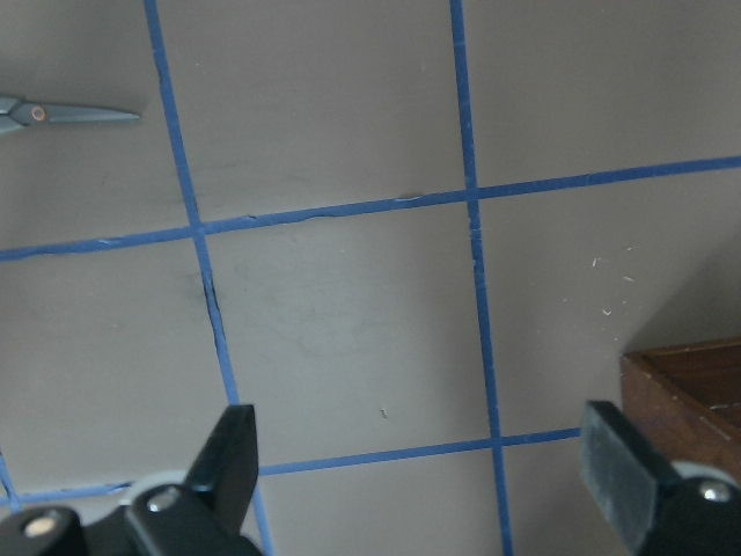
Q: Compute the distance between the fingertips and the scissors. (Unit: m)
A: 0.445 m.
